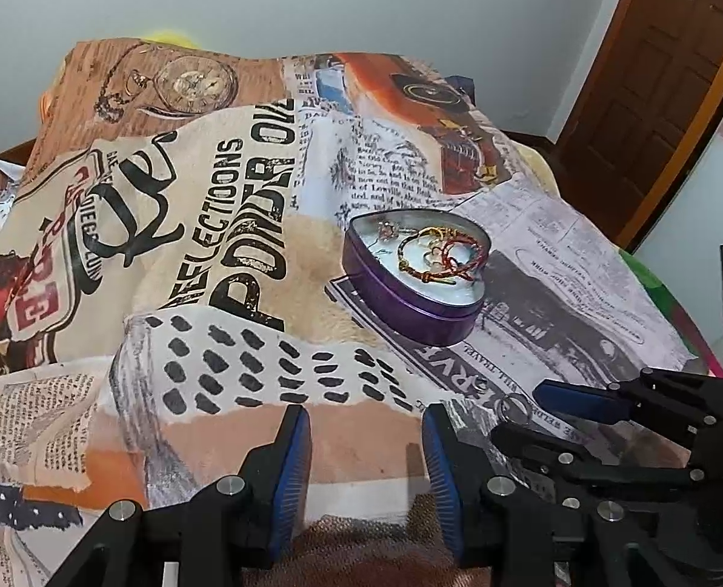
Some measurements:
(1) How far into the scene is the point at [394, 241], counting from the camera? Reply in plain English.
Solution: The camera is 9.9 in from the point at [394, 241].
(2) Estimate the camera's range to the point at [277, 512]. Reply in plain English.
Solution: Looks like 2.8 in.
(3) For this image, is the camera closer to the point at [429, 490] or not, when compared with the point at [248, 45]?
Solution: yes
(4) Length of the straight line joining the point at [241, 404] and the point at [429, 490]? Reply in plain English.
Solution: About 3.3 in, straight-line.
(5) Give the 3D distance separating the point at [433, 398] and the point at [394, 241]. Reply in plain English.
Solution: 4.3 in
